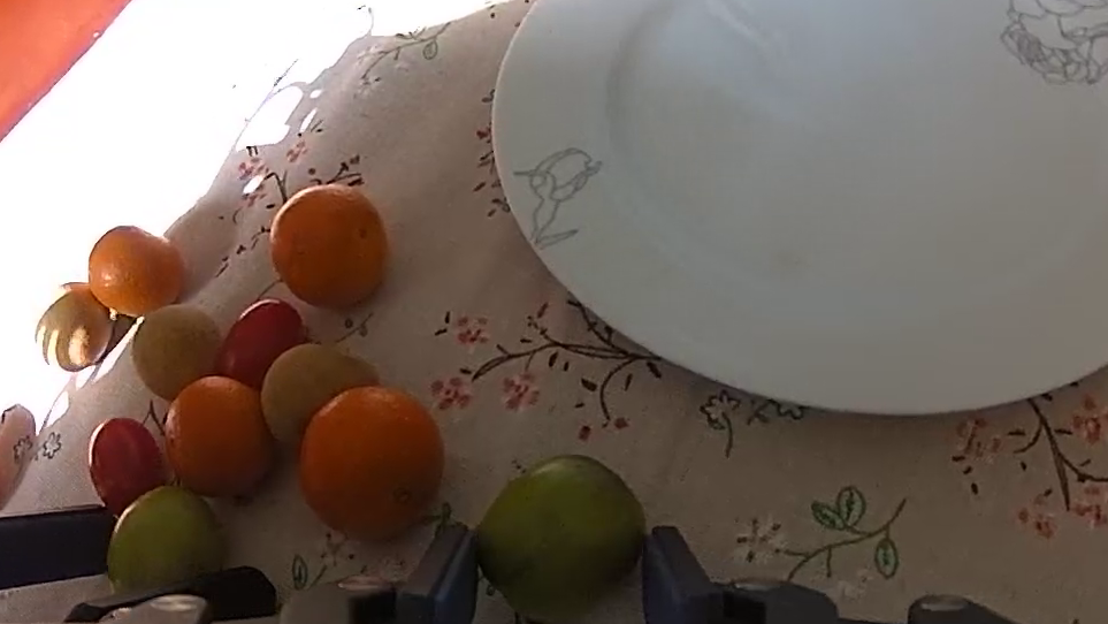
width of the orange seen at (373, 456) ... 0.032 meters.
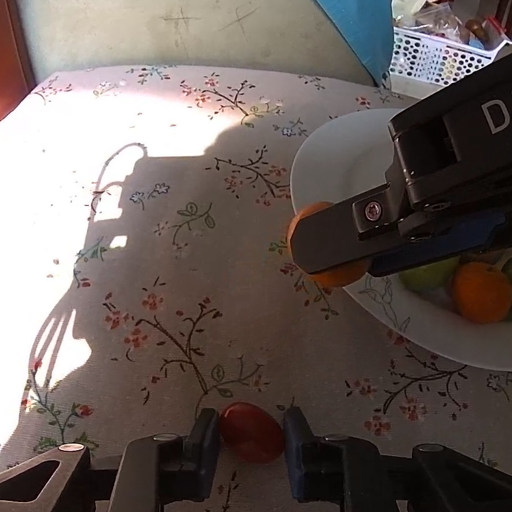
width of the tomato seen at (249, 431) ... 0.027 meters.
